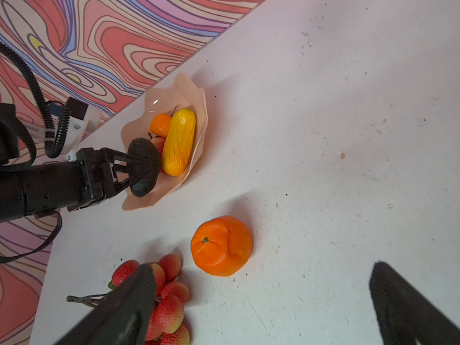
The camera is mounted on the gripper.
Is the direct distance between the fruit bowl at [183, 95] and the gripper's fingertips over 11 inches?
Yes

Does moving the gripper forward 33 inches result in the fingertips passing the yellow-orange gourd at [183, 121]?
Yes

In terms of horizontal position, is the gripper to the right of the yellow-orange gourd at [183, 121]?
Yes

